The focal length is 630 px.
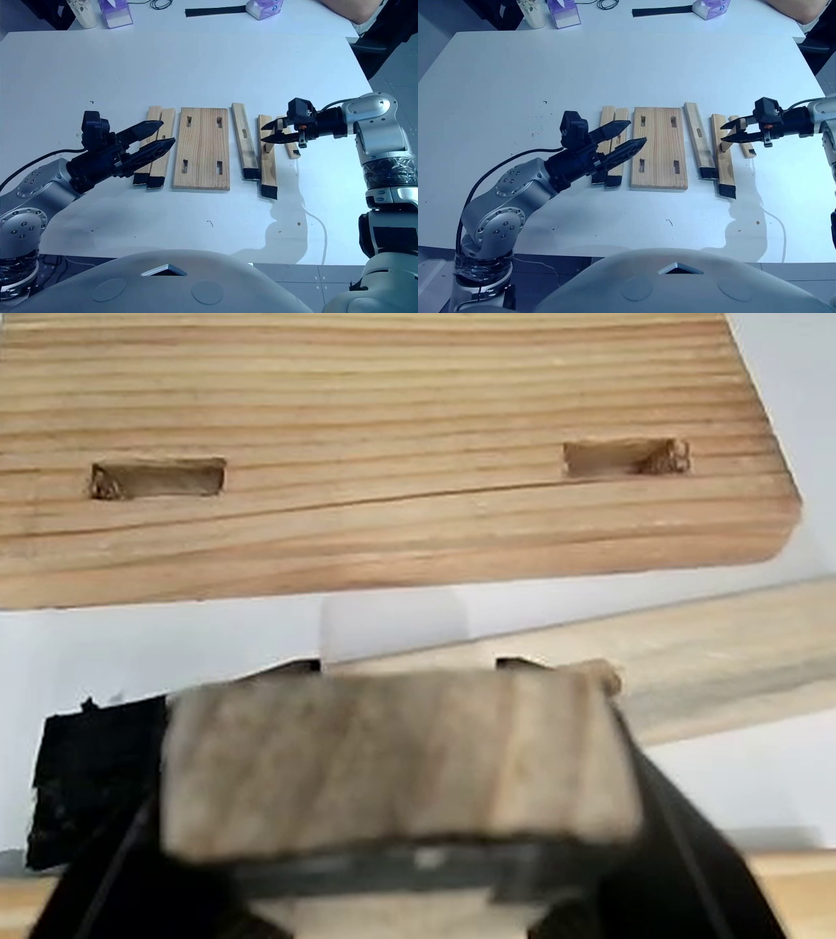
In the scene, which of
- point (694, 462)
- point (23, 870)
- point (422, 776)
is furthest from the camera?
point (694, 462)

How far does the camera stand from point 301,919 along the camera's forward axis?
6.9 centimetres

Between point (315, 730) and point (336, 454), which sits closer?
point (315, 730)

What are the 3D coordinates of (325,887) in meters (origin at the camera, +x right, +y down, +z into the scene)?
(-0.009, 0.025, 0.061)

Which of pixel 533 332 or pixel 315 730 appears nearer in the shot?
pixel 315 730

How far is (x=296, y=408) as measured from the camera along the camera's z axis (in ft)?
0.603

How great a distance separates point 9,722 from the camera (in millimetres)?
165

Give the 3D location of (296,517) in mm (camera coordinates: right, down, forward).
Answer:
(-32, -29, 169)

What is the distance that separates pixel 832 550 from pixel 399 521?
0.435 feet

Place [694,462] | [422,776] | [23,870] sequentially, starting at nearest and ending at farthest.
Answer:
1. [422,776]
2. [23,870]
3. [694,462]

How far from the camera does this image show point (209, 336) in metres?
0.194

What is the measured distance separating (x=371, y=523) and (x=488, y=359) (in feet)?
0.222

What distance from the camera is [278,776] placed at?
0.191 feet

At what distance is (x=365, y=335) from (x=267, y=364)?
0.103ft

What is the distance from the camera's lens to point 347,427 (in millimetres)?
182

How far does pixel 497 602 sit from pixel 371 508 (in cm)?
4.5

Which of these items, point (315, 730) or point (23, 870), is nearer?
point (315, 730)

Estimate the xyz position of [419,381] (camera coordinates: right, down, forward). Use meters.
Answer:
(0.001, -0.072, 0.190)

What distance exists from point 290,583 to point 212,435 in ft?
0.152

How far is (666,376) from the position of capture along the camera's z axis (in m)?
0.193

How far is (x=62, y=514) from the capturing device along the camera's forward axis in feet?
0.546

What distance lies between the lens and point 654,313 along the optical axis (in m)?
0.203

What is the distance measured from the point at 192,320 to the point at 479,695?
0.183 meters
